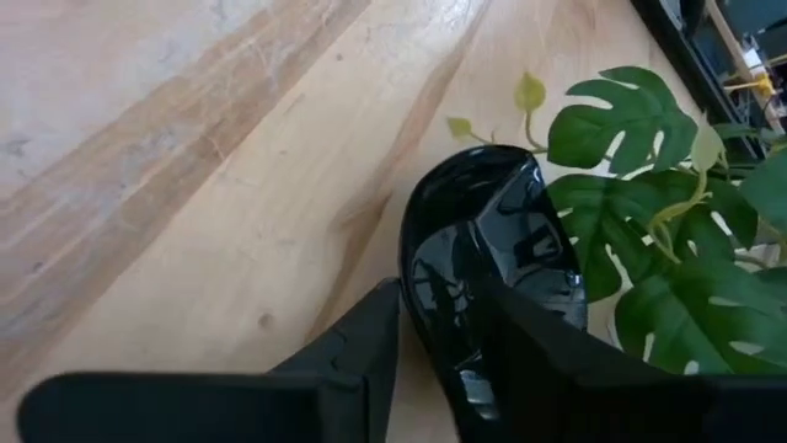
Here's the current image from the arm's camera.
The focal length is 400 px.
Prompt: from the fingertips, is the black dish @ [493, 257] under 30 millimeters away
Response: Yes

